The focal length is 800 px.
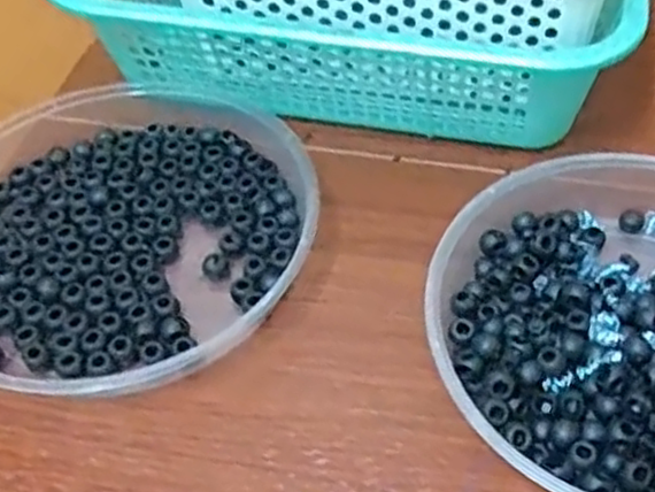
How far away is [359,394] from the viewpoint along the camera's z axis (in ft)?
1.425

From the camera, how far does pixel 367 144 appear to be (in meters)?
0.562

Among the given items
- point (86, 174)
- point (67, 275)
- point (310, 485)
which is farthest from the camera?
point (86, 174)

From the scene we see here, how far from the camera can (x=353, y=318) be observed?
18.48 inches

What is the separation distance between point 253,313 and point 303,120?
186mm

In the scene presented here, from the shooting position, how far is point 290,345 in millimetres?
456

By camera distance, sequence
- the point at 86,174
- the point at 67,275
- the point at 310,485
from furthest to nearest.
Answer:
the point at 86,174, the point at 67,275, the point at 310,485

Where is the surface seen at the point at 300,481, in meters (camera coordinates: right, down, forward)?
(-0.013, 0.119, 0.405)

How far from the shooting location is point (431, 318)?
40.6cm

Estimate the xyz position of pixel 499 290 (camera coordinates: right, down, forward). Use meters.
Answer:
(0.099, 0.025, 0.452)

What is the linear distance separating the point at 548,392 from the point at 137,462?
213mm

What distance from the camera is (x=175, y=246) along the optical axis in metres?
0.502

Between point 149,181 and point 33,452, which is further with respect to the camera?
point 149,181

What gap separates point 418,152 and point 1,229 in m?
0.271

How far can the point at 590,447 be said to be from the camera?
371mm

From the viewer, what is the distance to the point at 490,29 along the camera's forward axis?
50.9cm

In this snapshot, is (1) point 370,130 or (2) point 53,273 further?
(1) point 370,130

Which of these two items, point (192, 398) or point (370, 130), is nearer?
point (192, 398)

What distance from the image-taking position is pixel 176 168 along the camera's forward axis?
1.781 feet

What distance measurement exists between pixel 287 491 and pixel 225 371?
80 mm

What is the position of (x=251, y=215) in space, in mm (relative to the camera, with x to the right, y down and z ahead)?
(-47, -19, 509)

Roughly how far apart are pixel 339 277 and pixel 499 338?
0.381ft

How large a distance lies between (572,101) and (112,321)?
322mm
